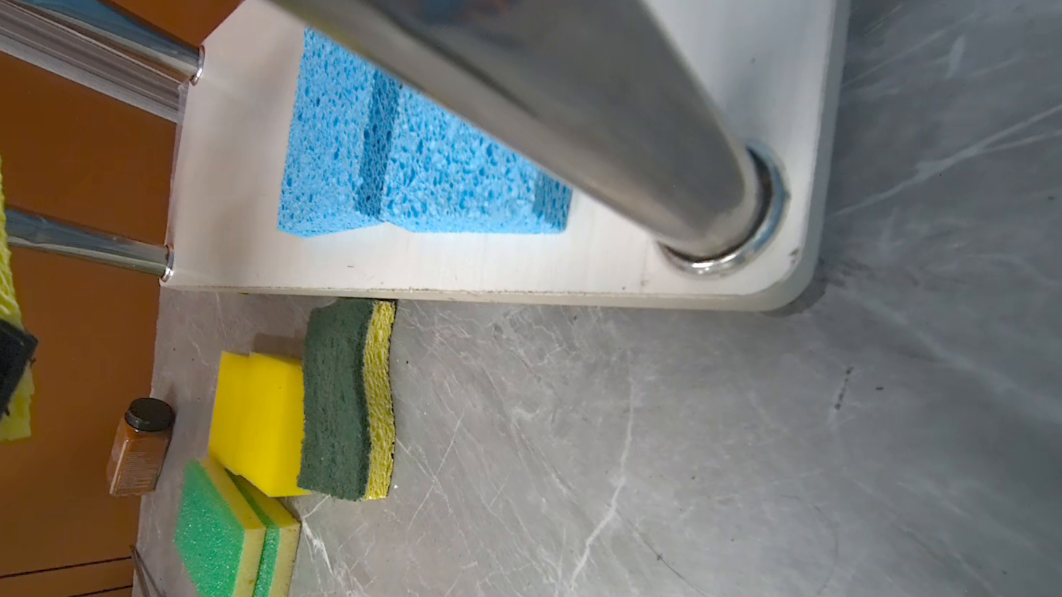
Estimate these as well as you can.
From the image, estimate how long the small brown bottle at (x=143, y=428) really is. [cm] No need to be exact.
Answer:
11 centimeters.
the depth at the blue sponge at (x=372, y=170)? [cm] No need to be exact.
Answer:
20 centimeters.
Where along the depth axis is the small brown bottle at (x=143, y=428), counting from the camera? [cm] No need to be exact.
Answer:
54 centimeters.
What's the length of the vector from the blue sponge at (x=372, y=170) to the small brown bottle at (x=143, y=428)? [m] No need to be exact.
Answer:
0.51 meters.
